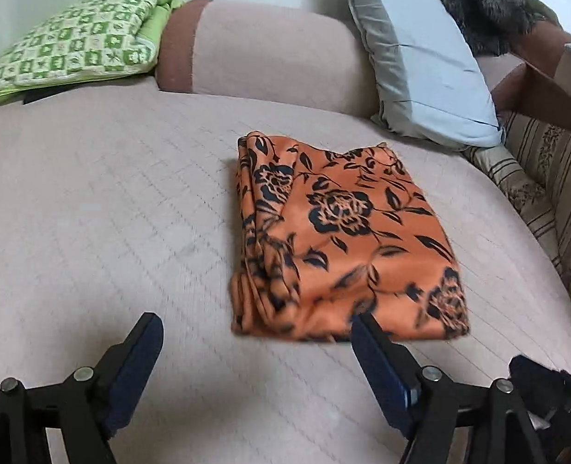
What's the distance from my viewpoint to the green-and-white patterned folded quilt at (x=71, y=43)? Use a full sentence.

The green-and-white patterned folded quilt at (x=71, y=43) sits 38.5 centimetres from the camera.

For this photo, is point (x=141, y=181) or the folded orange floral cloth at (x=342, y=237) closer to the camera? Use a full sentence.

Out of point (x=141, y=181) and the folded orange floral cloth at (x=342, y=237), closest to the camera is the folded orange floral cloth at (x=342, y=237).

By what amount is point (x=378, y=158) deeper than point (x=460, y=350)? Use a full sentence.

The difference in camera distance, point (x=378, y=158) minus point (x=460, y=350), is 14.0 centimetres.

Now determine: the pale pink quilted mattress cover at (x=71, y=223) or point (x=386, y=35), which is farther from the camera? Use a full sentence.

Of the two, the pale pink quilted mattress cover at (x=71, y=223) and point (x=386, y=35), the farther is point (x=386, y=35).

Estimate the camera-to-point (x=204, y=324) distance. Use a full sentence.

The camera is separated from point (x=204, y=324) by 22.8 centimetres.

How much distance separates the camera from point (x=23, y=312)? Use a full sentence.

The distance from the camera to point (x=23, y=312) is 16.9 centimetres.

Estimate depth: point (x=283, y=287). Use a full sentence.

The camera sees point (x=283, y=287) at a depth of 21.4 centimetres.

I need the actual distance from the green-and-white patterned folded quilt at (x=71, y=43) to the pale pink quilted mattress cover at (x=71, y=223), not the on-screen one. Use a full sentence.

The estimated distance from the pale pink quilted mattress cover at (x=71, y=223) to the green-and-white patterned folded quilt at (x=71, y=43) is 48.7 centimetres.

